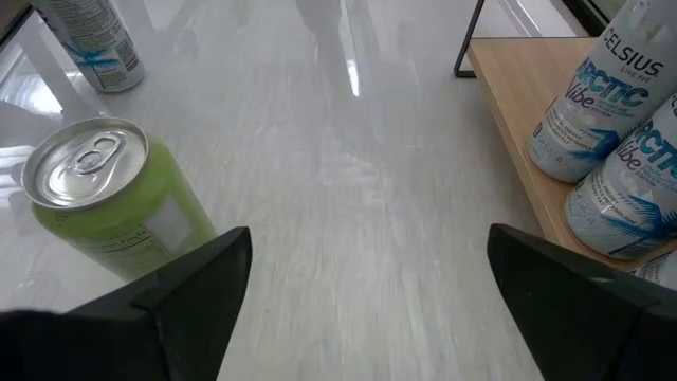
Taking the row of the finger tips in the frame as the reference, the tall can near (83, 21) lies above it.
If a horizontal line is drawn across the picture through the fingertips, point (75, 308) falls below it.
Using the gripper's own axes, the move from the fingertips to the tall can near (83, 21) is 234mm left, 90mm up and 233mm forward.
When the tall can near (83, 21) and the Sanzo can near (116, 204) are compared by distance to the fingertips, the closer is the Sanzo can.
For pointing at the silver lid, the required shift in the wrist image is up.
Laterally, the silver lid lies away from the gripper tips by 130mm left.
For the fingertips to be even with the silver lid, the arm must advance 60mm.
